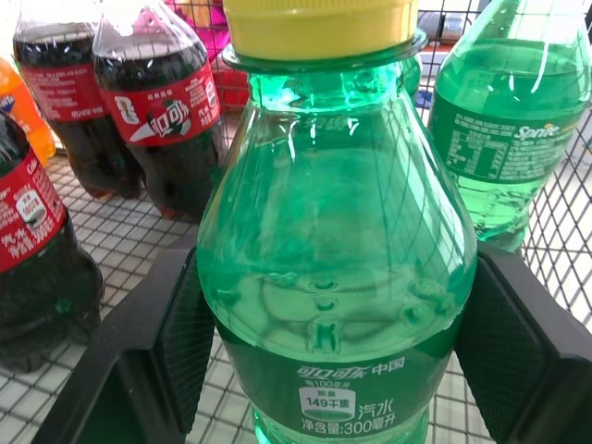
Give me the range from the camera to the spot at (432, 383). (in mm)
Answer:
76 mm
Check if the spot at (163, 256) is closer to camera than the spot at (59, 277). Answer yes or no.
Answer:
yes
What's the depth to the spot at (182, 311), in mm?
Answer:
66 mm
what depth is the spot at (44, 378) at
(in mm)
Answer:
180 mm
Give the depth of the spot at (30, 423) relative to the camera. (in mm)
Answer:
164 mm
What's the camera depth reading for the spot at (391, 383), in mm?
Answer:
68 mm
